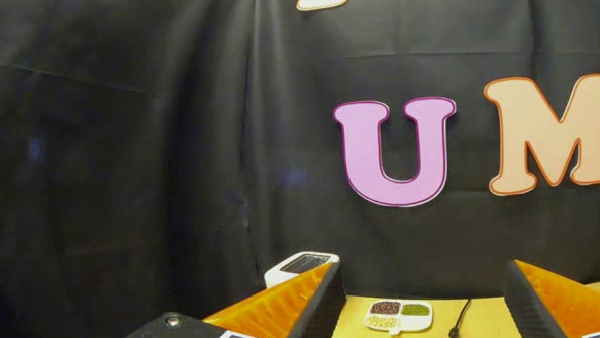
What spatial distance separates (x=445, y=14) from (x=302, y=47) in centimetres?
39.8

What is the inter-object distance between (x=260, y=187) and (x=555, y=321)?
2.867ft

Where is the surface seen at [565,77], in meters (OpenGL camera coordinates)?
(0.584, 0.225, -0.515)

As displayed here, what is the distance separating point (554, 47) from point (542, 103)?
168 millimetres

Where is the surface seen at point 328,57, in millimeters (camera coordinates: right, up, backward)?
(63, 328, -799)

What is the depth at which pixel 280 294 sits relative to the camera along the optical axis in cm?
13.0

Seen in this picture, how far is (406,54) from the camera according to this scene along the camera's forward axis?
0.698 metres

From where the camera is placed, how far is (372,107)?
2.467ft

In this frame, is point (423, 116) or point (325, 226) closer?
point (423, 116)

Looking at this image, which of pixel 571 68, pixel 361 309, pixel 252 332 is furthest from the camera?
pixel 361 309

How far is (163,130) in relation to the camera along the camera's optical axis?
2.412 feet

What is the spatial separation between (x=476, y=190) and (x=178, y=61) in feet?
2.657

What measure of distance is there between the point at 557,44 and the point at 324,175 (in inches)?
27.37

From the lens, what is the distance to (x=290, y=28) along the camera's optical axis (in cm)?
85.3

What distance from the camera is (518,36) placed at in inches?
21.91

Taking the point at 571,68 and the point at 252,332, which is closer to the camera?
the point at 252,332

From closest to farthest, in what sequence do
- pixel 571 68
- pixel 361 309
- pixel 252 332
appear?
1. pixel 252 332
2. pixel 571 68
3. pixel 361 309

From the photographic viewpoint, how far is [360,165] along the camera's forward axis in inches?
30.91

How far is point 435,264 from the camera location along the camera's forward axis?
2.412ft

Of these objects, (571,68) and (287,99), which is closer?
(571,68)

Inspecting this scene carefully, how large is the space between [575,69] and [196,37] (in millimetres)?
965

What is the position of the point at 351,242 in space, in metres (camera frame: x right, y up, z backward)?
(0.123, -0.220, -0.831)

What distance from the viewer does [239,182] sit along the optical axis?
3.067ft
